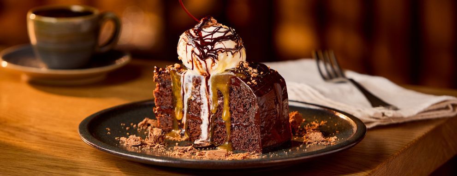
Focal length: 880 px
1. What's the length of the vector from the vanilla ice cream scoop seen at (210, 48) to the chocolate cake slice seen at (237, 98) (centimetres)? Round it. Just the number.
4
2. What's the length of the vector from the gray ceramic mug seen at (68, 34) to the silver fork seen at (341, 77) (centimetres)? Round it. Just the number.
29
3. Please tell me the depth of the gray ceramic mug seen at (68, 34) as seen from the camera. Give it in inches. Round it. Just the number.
36
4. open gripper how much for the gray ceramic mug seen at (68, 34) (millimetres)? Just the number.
67
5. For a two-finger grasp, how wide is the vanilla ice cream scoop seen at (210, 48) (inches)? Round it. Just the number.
2
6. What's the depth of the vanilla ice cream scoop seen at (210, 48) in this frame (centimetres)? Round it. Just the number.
69
